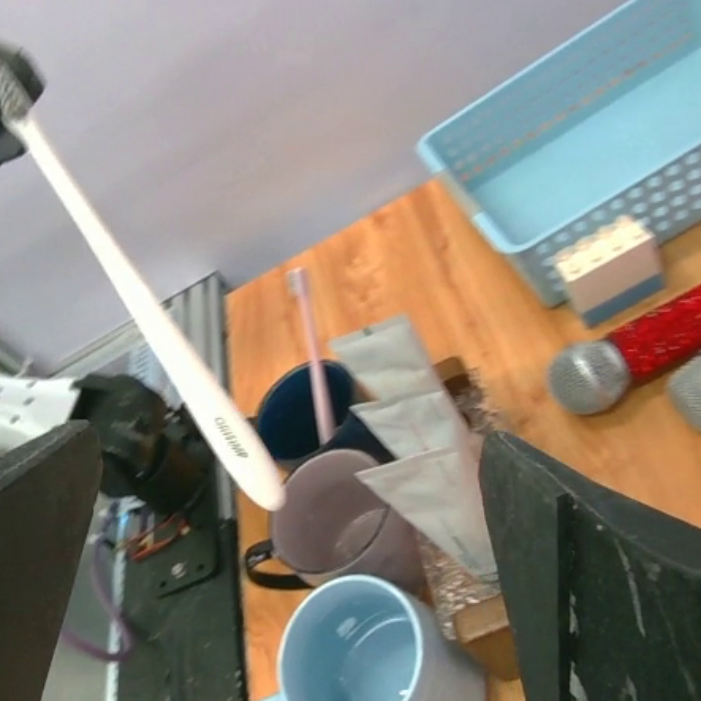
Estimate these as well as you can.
The white toy brick at pixel (608, 266) is approximately 0.072 m in width.
Between the pale blue basket at pixel (692, 95) and the white toy brick at pixel (608, 266), the object deeper in the scene is the pale blue basket.
